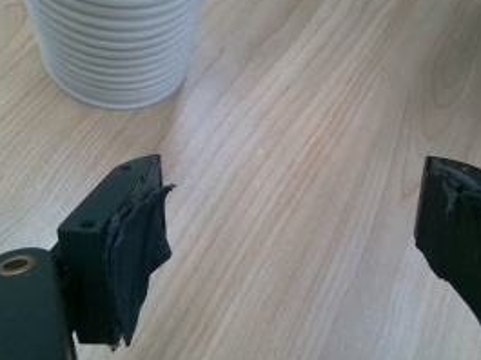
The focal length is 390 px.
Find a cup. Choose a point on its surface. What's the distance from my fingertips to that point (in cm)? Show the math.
Where the fingertips would meet: pixel (287, 199), depth ≈ 11.2 cm
Cup: pixel (115, 8), depth ≈ 13.3 cm
Forward = object depth − fingertip depth = 13.3 − 11.2 = 2.1 cm
Right of the fingertips ≈ -5.7 cm
Down from the fingertips ≈ -6.4 cm
Total distance = √(forward² + right² + down²) = √(2.1² + (-5.7)² + (-6.4)²) = 8.8 cm
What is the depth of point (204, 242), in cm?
17.2
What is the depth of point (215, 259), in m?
0.170
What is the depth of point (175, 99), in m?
0.198
